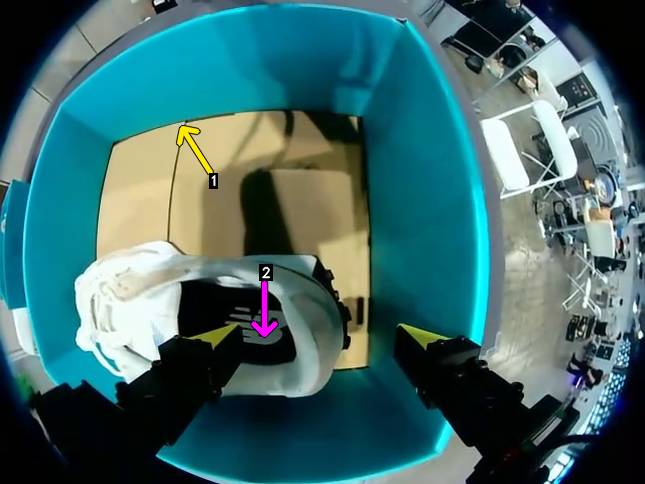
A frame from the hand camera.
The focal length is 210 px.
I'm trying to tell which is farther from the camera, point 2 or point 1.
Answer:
Probably point 1.
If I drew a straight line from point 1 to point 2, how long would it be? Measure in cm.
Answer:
About 24.8 centimetres apart.
